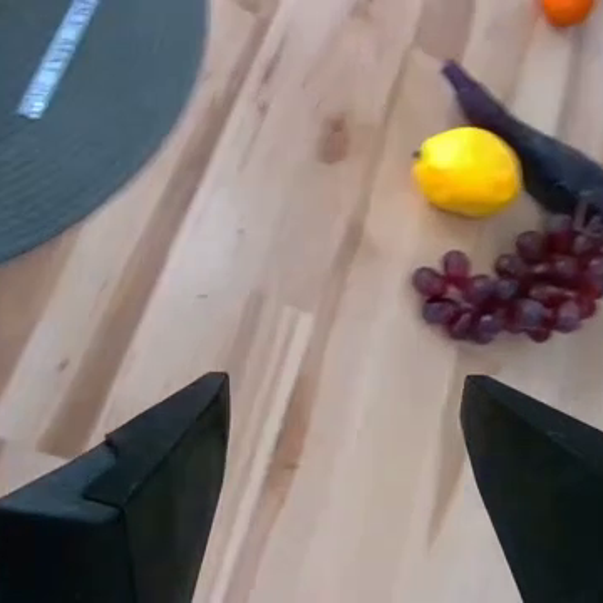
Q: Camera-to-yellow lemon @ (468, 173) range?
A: 31.7 cm or so.
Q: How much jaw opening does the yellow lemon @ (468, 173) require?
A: Probably around 6.4 cm.
